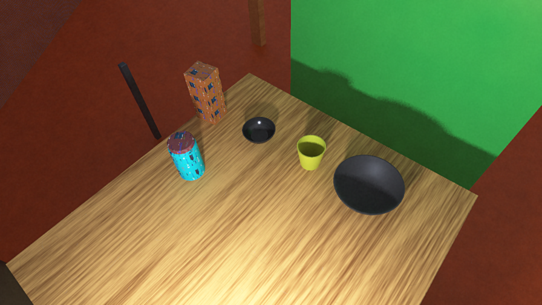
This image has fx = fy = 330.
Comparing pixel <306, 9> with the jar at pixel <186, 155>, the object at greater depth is pixel <306, 9>.
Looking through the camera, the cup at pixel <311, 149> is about 1011 millimeters away.
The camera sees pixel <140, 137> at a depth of 2344 millimeters.
